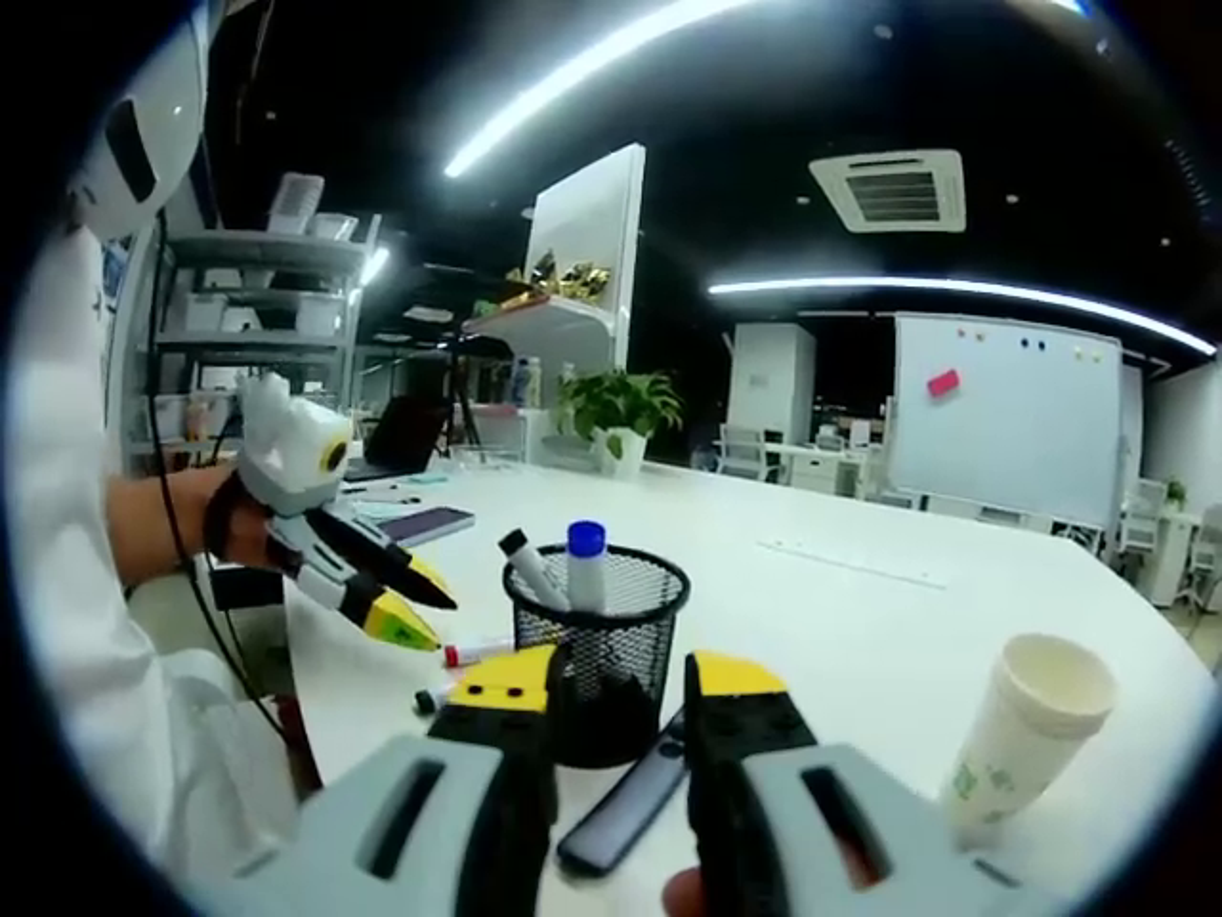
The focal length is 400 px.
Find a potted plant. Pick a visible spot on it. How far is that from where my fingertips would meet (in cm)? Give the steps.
Where the fingertips would meet: pixel (662, 623), depth ≈ 12.8 cm
Potted plant: pixel (617, 405), depth ≈ 105.5 cm
Forward = object depth − fingertip depth = 105.5 − 12.8 = 92.7 cm
Right of the fingertips ≈ -4.2 cm
Down from the fingertips ≈ -19.6 cm
Distance = √(forward² + right² + down²) = √(92.7² + (-4.2)² + (-19.6)²) = 94.8 cm
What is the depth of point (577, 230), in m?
1.571
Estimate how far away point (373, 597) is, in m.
0.196
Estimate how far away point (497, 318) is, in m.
1.471
